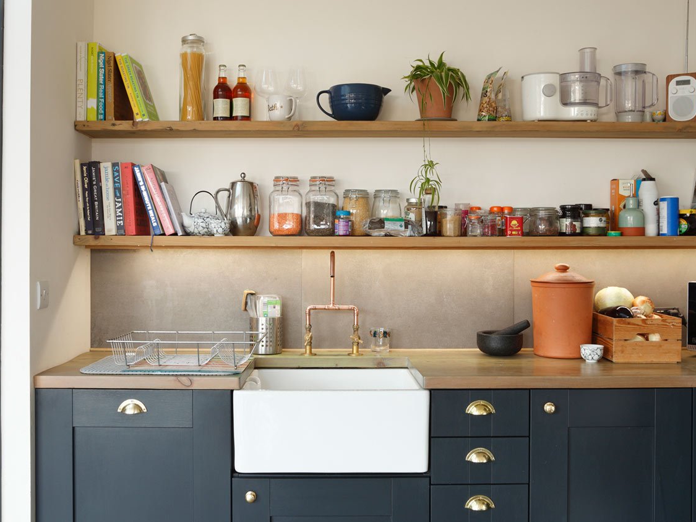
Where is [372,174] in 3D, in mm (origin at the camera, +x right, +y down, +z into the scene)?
(108, -376, 2852)

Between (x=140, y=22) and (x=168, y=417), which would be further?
(x=140, y=22)

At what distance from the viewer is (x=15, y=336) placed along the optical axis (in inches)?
90.6

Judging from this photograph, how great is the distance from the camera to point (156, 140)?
9.45ft

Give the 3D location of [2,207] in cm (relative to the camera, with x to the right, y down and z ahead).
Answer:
(-118, -18, 231)

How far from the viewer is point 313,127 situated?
264 cm

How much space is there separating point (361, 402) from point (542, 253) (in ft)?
3.68

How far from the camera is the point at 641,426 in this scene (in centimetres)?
220

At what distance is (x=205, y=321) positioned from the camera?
288 cm

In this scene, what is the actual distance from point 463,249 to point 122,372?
1.45 m

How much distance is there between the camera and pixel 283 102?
8.88 feet

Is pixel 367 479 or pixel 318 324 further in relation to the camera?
pixel 318 324

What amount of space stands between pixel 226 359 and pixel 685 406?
165 centimetres

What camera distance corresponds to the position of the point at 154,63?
2.88m

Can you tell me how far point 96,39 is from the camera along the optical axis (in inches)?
114

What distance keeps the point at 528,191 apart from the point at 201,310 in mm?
1508

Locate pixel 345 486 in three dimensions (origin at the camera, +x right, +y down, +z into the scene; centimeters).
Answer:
(-1, 75, 220)

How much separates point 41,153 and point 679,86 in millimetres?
2473

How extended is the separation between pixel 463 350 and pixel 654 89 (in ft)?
4.53

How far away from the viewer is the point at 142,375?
2.28 m
